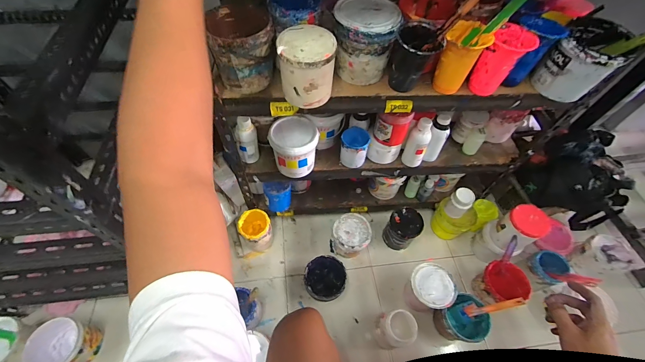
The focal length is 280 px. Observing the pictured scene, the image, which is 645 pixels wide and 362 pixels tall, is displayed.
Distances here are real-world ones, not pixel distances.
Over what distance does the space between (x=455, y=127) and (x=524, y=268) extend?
0.48 m

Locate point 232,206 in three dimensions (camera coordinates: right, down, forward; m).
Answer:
(-0.303, 0.088, 0.955)

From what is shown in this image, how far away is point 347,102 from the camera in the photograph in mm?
599

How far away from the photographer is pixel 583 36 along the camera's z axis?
55.9 cm

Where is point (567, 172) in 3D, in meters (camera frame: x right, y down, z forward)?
(0.698, -0.024, 0.803)

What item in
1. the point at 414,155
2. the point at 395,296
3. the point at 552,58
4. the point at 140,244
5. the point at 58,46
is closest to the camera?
the point at 140,244

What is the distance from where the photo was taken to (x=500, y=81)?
0.56 metres

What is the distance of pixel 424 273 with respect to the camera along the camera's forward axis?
0.82 meters

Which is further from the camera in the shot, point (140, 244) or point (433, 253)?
point (433, 253)

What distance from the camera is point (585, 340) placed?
38.9cm

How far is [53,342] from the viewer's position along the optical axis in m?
0.77

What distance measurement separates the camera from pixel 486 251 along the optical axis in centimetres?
89.8

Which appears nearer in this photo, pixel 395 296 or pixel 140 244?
pixel 140 244

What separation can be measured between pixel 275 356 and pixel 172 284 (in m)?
0.46

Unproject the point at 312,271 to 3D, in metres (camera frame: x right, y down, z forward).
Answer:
(-0.032, 0.293, 0.910)

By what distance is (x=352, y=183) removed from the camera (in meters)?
1.03

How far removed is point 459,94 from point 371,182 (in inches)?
18.02

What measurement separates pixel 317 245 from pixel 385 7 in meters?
0.75

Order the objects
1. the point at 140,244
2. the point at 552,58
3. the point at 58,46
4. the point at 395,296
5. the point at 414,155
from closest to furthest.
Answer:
the point at 140,244
the point at 58,46
the point at 552,58
the point at 414,155
the point at 395,296

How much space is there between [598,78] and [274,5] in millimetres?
621

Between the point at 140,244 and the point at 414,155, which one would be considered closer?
the point at 140,244

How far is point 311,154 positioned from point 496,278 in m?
0.64

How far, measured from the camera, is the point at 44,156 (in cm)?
32.5
